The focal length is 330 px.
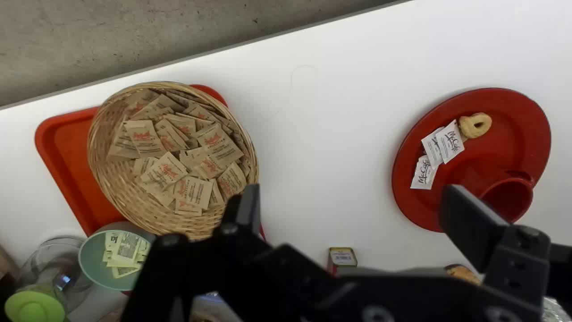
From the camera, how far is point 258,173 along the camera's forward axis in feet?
1.602

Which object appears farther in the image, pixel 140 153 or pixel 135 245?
pixel 135 245

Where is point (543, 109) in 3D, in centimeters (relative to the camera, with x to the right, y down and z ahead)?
(40.5, -8.4, 51.8)

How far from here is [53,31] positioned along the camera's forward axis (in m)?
1.062

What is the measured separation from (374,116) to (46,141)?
1.652 ft

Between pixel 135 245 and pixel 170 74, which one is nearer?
pixel 170 74

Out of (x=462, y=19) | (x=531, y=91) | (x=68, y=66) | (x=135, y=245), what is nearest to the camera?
(x=462, y=19)

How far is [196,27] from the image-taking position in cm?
109.0

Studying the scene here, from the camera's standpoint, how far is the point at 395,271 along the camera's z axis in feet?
2.084

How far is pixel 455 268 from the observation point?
62.8 centimetres

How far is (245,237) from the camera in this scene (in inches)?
4.34

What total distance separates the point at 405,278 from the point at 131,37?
3.988ft

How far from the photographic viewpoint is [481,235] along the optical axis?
0.129 meters

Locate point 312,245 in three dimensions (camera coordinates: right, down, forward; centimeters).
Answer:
(4.6, 15.3, 60.3)

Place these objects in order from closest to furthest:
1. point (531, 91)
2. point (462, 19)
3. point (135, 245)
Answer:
1. point (462, 19)
2. point (531, 91)
3. point (135, 245)

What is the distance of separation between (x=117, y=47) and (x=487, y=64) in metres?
1.079

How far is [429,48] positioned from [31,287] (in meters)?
0.695

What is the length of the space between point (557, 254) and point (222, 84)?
1.409 ft

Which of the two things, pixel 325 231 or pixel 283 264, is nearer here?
pixel 283 264

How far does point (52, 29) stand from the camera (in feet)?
3.476

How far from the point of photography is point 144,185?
1.691 feet

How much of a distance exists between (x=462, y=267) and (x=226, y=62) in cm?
56.6

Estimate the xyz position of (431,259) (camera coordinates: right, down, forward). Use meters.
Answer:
(0.278, 0.187, 0.632)
